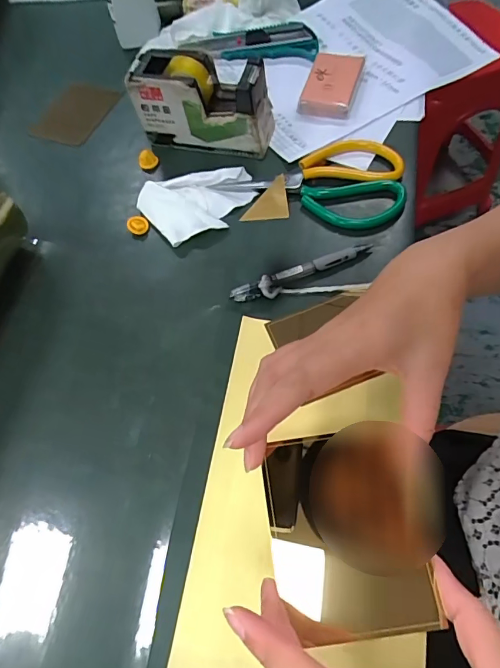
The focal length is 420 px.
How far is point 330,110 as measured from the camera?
0.454 meters

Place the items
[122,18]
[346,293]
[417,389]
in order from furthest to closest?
[122,18], [346,293], [417,389]

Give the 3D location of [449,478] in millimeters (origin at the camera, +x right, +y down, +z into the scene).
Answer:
(206, 149, 438)

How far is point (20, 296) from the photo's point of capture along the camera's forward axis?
15.09 inches

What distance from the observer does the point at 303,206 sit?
41.6cm

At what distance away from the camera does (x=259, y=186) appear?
0.427 meters

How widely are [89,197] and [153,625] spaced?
0.396m

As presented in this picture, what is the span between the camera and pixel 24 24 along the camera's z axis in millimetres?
591

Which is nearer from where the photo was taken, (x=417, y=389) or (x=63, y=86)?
(x=417, y=389)

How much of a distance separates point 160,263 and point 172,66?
0.185 m

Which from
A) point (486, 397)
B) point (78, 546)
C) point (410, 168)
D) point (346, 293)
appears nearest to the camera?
point (78, 546)

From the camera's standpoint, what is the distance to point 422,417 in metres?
0.233

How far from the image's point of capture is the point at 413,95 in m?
0.459

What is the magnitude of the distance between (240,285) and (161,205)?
0.386 ft

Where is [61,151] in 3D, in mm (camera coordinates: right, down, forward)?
(-215, -208, 482)

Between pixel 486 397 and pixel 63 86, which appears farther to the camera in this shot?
pixel 486 397

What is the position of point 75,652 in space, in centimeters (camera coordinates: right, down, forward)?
(-11.4, 20.7, 27.6)

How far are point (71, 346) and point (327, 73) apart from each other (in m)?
0.395

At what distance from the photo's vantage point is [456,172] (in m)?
1.311

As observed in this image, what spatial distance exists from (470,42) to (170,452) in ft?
1.815

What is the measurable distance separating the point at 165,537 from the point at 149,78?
0.404 meters

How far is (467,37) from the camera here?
492 millimetres

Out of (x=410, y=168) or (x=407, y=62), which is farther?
(x=407, y=62)
